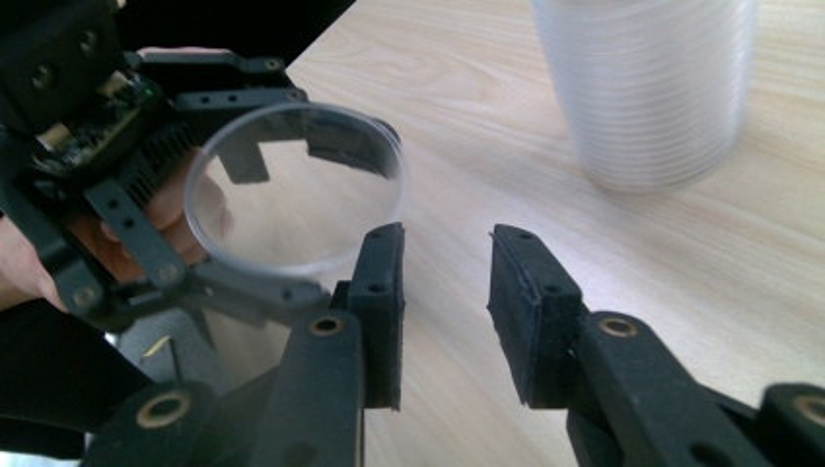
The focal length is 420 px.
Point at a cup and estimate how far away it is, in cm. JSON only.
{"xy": [648, 57], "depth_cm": 13.8}
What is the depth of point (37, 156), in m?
0.134
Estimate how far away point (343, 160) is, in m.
0.172
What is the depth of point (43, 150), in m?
0.136
